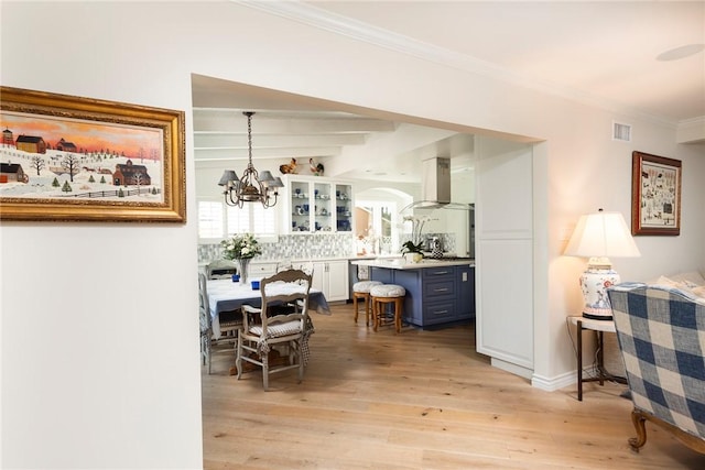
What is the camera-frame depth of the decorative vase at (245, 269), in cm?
427.3
